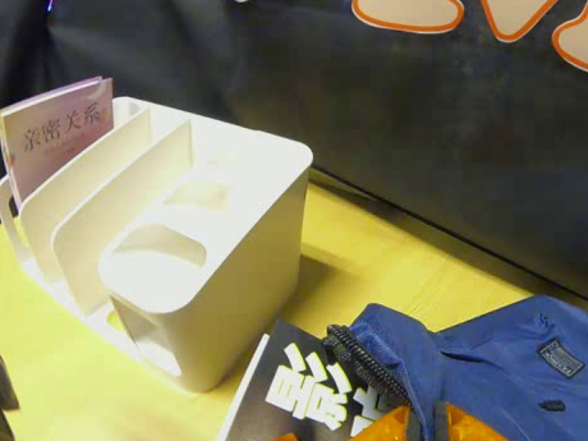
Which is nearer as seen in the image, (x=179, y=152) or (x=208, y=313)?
(x=208, y=313)

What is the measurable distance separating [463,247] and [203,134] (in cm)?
40.8

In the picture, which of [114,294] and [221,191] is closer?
[114,294]

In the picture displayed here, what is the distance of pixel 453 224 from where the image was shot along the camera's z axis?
1.768 ft

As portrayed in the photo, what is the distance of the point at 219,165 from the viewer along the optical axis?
423 millimetres

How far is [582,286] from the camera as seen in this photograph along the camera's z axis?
44.4cm

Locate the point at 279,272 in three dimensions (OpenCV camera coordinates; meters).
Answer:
(-0.017, 0.062, 0.438)

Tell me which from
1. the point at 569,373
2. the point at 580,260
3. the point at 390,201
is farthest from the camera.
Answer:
the point at 390,201

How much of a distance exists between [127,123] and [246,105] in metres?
0.227

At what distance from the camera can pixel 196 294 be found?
0.296 meters

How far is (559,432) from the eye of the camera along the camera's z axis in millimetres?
254

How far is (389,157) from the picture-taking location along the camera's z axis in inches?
21.31

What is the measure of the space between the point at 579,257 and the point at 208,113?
25.76 inches

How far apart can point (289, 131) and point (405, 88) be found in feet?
0.749

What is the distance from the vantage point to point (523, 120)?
381mm

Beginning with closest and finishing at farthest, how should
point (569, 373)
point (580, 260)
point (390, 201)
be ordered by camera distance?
point (569, 373) → point (580, 260) → point (390, 201)

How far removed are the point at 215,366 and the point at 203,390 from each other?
0.113ft

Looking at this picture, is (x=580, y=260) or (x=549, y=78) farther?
(x=580, y=260)

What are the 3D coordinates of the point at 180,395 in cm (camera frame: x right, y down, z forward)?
(-12.3, 18.5, 36.1)

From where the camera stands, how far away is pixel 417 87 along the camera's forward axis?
17.43 inches

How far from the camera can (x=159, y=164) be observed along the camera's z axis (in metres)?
0.475

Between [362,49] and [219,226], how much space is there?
296mm

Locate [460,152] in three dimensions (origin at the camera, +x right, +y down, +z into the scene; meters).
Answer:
(0.197, -0.095, 0.460)
